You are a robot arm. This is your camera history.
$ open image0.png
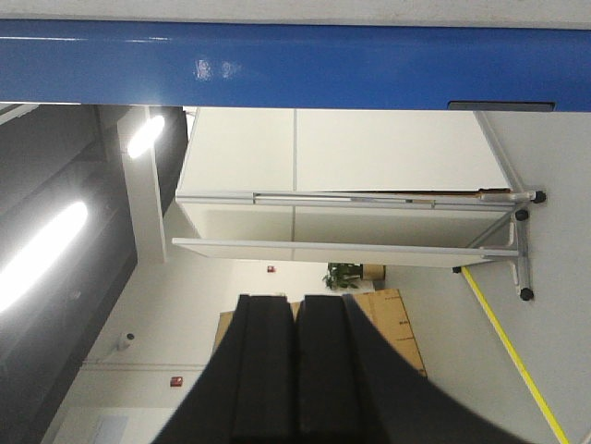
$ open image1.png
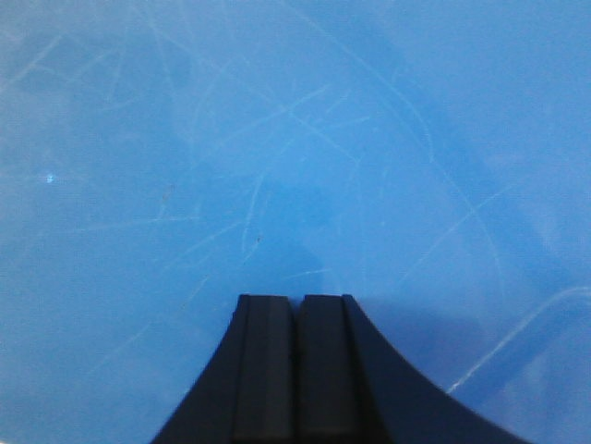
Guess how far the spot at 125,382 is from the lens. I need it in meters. Around 0.126 m
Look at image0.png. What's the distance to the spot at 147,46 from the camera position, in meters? Around 0.379 m
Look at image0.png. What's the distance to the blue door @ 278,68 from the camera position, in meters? Around 0.388 m
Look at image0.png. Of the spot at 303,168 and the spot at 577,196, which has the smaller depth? The spot at 577,196
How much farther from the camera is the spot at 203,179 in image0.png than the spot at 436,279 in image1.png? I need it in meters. 1.998 m
